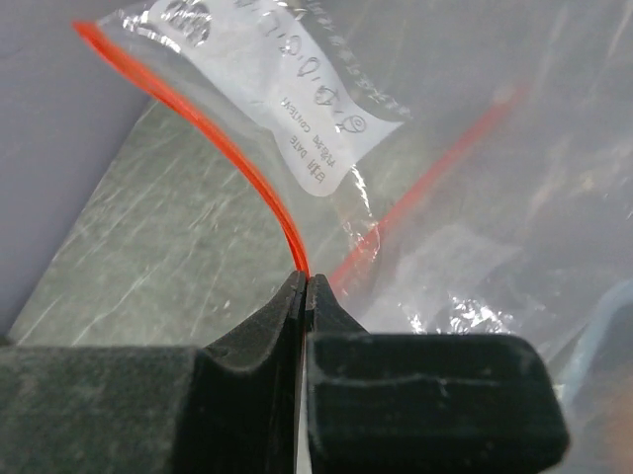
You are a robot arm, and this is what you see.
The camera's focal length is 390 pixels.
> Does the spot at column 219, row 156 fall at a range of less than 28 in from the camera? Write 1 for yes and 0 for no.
1
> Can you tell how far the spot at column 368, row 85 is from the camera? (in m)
0.353 m
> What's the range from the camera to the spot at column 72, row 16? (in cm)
46.7 cm
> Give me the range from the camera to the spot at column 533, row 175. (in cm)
25.6 cm
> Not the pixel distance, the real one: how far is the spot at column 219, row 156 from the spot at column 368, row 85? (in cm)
17.4 cm
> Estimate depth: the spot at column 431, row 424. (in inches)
1.2 in
